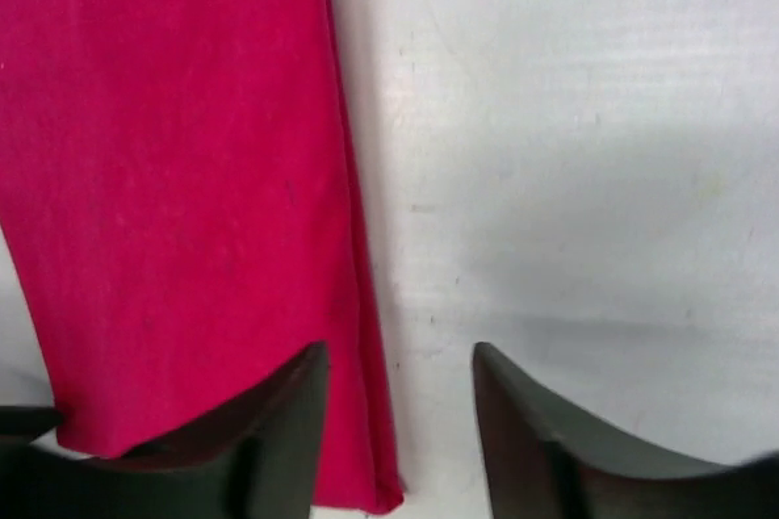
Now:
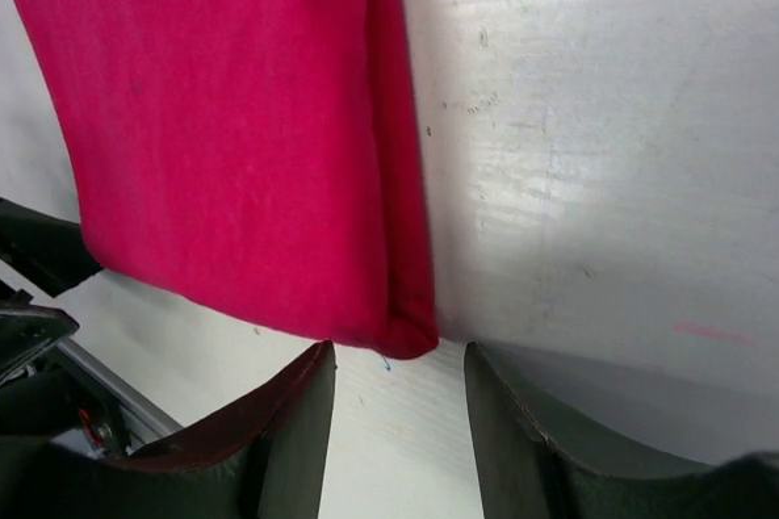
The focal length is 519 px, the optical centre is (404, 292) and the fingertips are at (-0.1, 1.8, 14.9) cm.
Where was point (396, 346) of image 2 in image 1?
[378, 507]
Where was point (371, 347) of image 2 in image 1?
[361, 510]
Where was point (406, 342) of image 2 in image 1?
[385, 504]
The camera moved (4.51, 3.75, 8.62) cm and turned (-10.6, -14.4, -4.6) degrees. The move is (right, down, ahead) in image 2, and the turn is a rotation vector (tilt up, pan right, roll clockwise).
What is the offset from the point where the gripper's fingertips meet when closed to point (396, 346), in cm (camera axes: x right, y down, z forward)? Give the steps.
Match in image 1: (378, 507)
Lens distortion: small
With the camera's turn undone = (378, 507) rotated by (10.6, 14.4, 4.6) degrees = (495, 406)
Shift in x = 495 - 396 = 99 px
Pixels from centre = 495 - 404 = 91 px
Depth = (focal length * move right - pixels from centre * move ahead) / shift = (519 * 4.51 - 91 * 8.62) / 99 = (2340.69 - 784.42) / 99 = 1556.27 / 99 = 15.7 cm
Right of the camera = (x - centre x) * depth / focal length = (396 - 404) * 15.7 / 519 = -0.2 cm
Down from the camera = (y - centre y) * depth / focal length = (346 - 292) * 15.7 / 519 = 1.6 cm
From the fingertips = (right, down, depth) - fingertips = (-0.2, 1.6, 15.7) - (-0.1, 1.8, 14.9) = (-0.1, -0.2, 0.8) cm
Would closing now pinch that exact spot? maybe
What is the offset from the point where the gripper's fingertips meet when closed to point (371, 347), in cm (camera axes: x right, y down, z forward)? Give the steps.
Match in image 1: (361, 510)
Lens distortion: small
With the camera's turn undone = (361, 510) rotated by (10.6, 14.4, 4.6) degrees = (478, 406)
Shift in x = 478 - 371 = 107 px
Pixels from centre = 478 - 404 = 74 px
Depth = (focal length * move right - pixels from centre * move ahead) / shift = (519 * 4.51 - 74 * 8.62) / 107 = (2340.69 - 637.88) / 107 = 1702.81 / 107 = 15.9 cm
Right of the camera = (x - centre x) * depth / focal length = (371 - 404) * 15.9 / 519 = -1.0 cm
Down from the camera = (y - centre y) * depth / focal length = (347 - 292) * 15.9 / 519 = 1.7 cm
From the fingertips = (right, down, depth) - fingertips = (-1.0, 1.7, 15.9) - (-0.1, 1.8, 14.9) = (-0.9, -0.1, 1.0) cm
Would closing now pinch that exact spot? maybe
